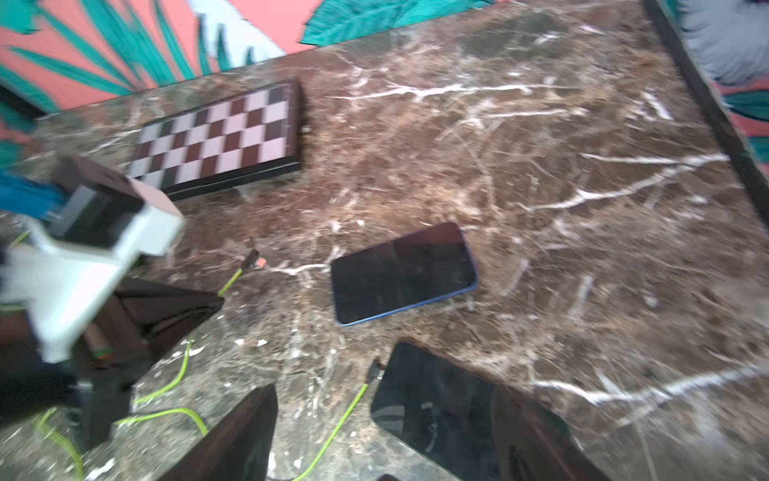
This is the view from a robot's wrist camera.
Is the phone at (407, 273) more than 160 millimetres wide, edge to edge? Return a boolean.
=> False
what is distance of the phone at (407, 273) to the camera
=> 273 millimetres.
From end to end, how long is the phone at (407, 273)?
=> 144 millimetres.
